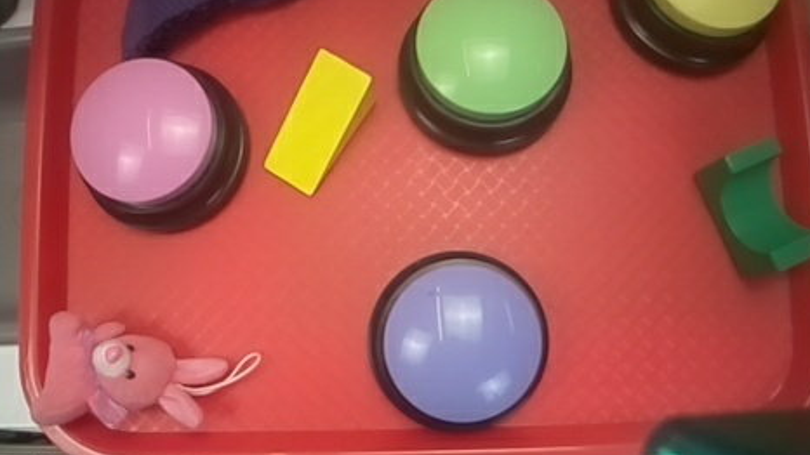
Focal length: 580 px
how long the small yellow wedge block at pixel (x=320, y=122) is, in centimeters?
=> 6 cm end to end.
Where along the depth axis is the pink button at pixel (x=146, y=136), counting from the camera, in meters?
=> Depth: 0.26 m.
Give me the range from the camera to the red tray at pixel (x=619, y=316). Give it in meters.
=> The red tray at pixel (x=619, y=316) sits about 0.29 m away.
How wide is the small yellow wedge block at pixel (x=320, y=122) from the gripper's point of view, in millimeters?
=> 31 mm
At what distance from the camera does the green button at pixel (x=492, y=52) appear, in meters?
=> Its depth is about 0.26 m.
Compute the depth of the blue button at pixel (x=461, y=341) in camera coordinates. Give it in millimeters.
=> Somewhere near 247 mm.
